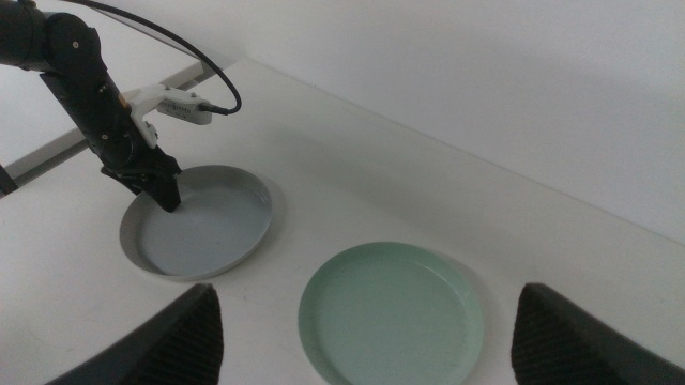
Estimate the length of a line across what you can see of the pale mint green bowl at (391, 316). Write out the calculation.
True span ≈ 18.9 cm
Edges: (299, 313), (481, 313)
Apparent span = 481 - 299 = 182 px
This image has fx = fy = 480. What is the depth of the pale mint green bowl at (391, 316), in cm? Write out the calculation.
Distance = focal length × true span / apparent span = 480 × 18.9 / 182 = 49.8 cm
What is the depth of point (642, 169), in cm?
54.8
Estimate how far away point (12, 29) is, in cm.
40.8
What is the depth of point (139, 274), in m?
0.564
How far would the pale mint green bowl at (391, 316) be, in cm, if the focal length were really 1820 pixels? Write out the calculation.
Distance = focal length × true span / apparent span = 1820 × 18.9 / 182 = 189.0 cm
